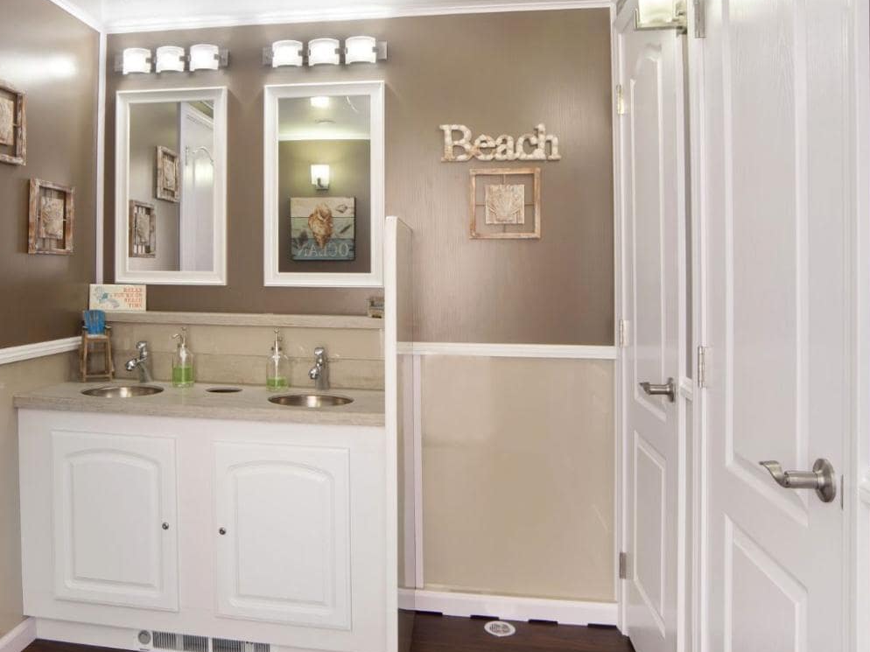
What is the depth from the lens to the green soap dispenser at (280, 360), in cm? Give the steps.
Opposite edges: (278, 330), (278, 391)
Actual size across the view: about 23.9 cm
Size in the image = 391 - 330 = 61 px
Focal length: about 720 px
Depth = focal length * actual size / size in the image = 720 * 23.9 / 61 = 282.1 cm
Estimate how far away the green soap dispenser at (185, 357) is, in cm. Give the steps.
Opposite edges: (183, 328), (183, 386)
Actual size across the view: about 23.1 cm
Size in the image = 386 - 328 = 58 px
Depth = focal length * actual size / size in the image = 720 * 23.1 / 58 = 286.8 cm
